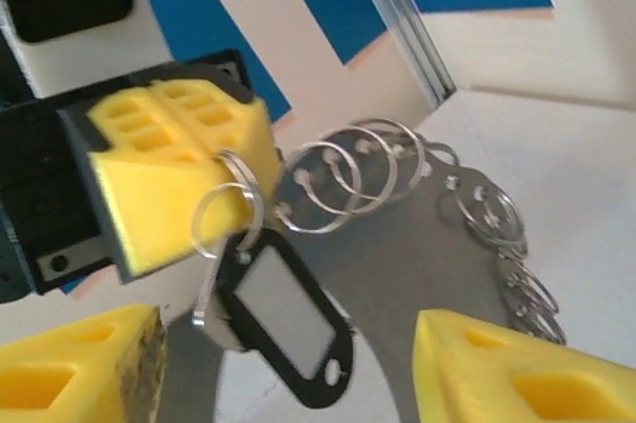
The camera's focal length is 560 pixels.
The forward distance from the fingertips along the gripper's pointing direction to the black key tag is 23 millimetres.
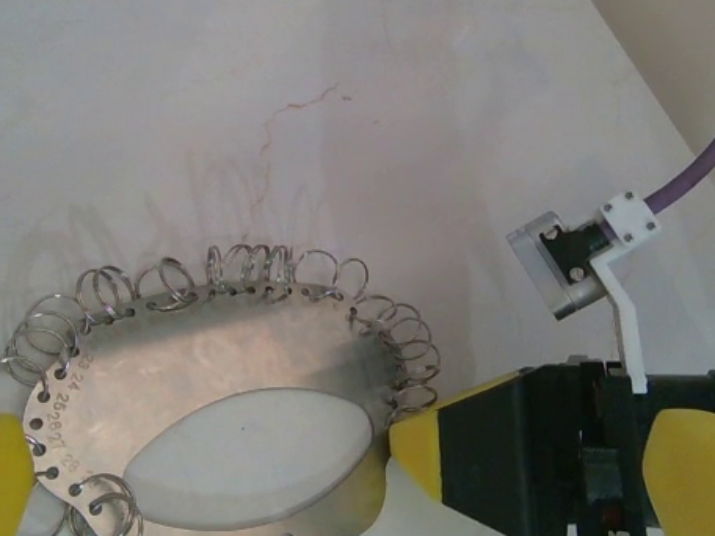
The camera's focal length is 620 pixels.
The forward distance from the fingertips along the gripper's pointing direction to the white bracket is 138 millimetres.
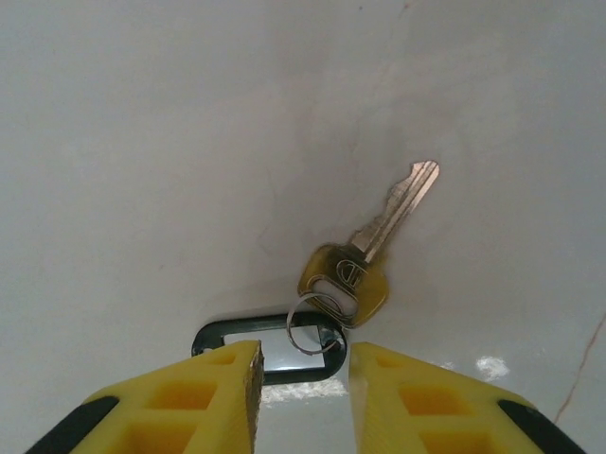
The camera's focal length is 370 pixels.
The forward distance from the fingertips along the gripper's pointing direction to the key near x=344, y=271 is 22 millimetres.
